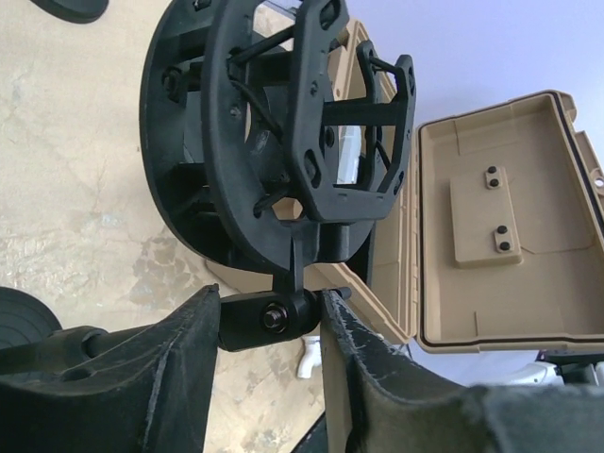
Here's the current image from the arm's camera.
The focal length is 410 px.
- further back: the spot at 582,288 or the spot at 85,97: the spot at 582,288
- the spot at 280,378 vs the spot at 559,47 farther: the spot at 559,47
- camera-to-spot at 344,49 distance: 56.0 cm
- the spot at 182,398 camera depth: 8.5 cm
- the spot at 164,350 depth value: 8.5 cm
- true distance the spot at 559,47 to the spot at 582,288: 47.0 cm
